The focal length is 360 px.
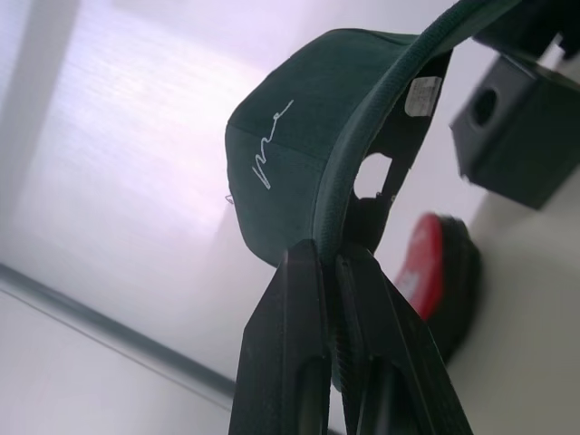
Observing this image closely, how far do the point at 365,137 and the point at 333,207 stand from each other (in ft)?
0.063

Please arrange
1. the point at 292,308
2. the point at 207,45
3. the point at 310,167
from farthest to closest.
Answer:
1. the point at 207,45
2. the point at 310,167
3. the point at 292,308

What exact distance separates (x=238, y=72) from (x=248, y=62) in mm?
27

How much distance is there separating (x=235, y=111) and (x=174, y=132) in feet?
2.205

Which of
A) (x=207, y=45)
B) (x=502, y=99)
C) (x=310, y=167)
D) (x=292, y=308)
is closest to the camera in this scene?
(x=292, y=308)

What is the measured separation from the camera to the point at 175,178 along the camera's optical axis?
807mm

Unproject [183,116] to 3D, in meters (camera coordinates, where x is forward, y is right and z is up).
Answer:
(0.773, -0.229, 0.220)

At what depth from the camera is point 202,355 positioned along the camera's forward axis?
89.2 cm

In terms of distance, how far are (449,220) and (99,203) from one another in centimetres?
76.8

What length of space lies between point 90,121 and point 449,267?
2.632 ft

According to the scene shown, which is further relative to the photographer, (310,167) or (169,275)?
(169,275)

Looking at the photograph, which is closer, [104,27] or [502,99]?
[502,99]

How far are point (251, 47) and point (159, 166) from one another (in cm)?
32.6

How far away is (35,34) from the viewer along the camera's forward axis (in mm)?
788

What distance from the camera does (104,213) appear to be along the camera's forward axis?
33.66 inches

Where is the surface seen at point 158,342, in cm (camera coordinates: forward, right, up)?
(90.5, -33.4, -31.7)

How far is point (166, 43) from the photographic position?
744 millimetres

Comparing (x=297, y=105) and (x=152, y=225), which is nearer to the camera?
(x=297, y=105)

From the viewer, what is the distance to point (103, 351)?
89.7 cm

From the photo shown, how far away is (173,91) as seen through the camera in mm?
764

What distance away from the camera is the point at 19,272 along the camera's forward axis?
0.929m

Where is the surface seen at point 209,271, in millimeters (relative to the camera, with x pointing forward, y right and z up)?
(844, -188, -126)

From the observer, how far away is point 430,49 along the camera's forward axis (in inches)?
3.26
